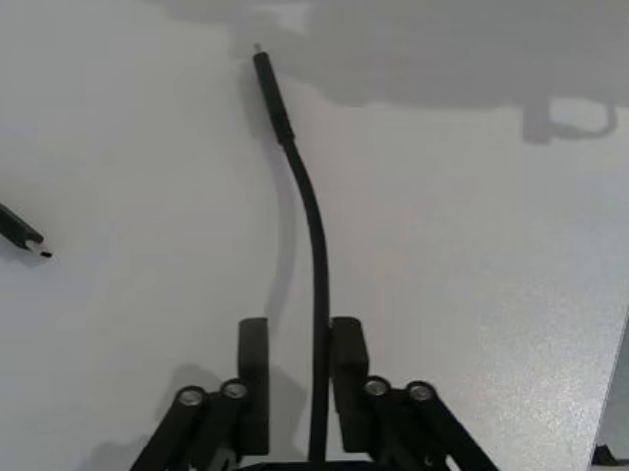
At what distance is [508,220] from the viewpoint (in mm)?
218

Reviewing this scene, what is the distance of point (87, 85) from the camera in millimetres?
221

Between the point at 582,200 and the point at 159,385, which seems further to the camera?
the point at 582,200

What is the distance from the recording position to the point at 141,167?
207mm

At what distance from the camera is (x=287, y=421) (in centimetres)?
17.5

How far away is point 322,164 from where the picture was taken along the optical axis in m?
0.219

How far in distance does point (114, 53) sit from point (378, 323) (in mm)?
144

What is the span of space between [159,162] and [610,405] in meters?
1.227

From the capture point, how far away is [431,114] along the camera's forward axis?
0.777 feet

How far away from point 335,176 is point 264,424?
0.329 ft

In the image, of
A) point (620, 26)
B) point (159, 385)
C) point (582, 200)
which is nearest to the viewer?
point (159, 385)

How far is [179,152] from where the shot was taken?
0.214m

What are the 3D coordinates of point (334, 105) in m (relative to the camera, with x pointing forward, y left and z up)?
(0.234, -0.007, 0.050)

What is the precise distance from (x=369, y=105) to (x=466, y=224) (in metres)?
0.060

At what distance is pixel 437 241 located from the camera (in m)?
0.210

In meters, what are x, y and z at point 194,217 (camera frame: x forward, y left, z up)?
(0.202, 0.041, 0.006)

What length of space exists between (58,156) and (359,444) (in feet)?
0.456

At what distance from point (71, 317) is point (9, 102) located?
0.087m

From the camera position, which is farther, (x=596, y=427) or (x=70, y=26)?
(x=70, y=26)

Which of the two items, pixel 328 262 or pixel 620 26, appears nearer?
pixel 328 262

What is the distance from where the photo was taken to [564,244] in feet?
0.709

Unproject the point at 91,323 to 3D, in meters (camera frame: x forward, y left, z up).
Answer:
(0.176, 0.068, -0.027)

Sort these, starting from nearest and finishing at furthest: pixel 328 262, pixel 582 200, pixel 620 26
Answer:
pixel 328 262, pixel 582 200, pixel 620 26
